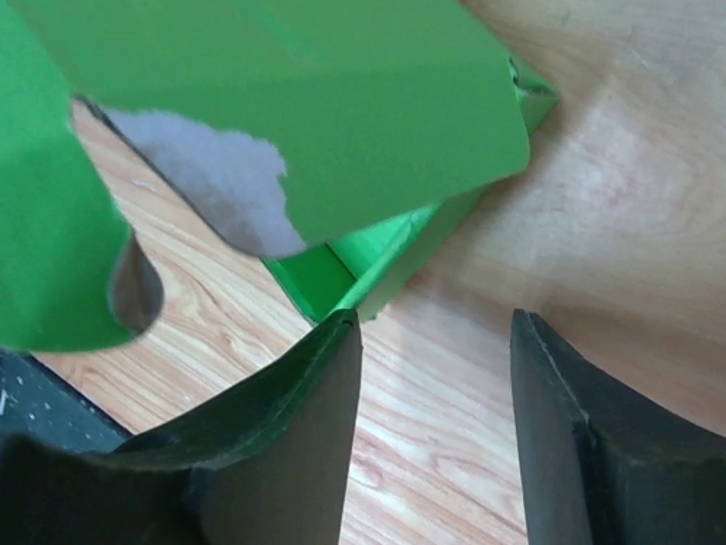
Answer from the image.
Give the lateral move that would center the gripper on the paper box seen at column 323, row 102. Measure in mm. 11 millimeters to the left
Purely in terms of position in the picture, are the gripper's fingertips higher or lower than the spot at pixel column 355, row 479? higher
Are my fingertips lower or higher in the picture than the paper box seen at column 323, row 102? lower
